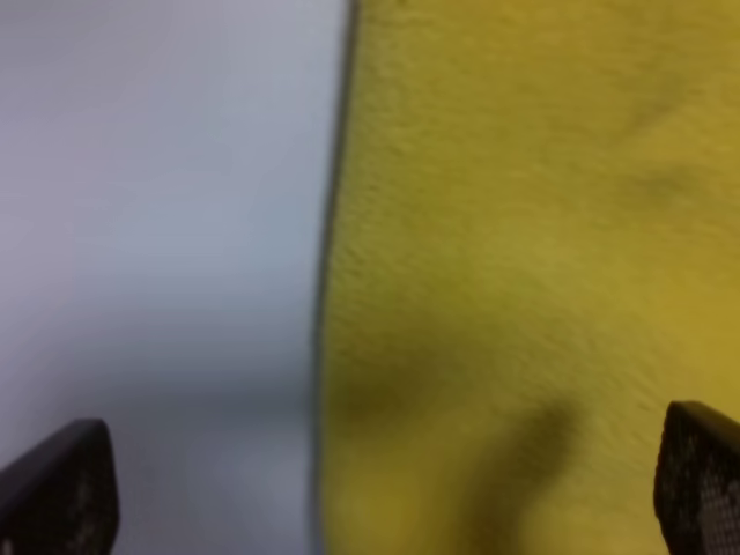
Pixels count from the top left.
Tell the distance of the fingers tips to the towel located at [520, 265].
[A] 5.1 centimeters
[B] 3.4 centimeters
[C] 1.5 centimeters
[D] 2.3 centimeters
=> [A] 5.1 centimeters
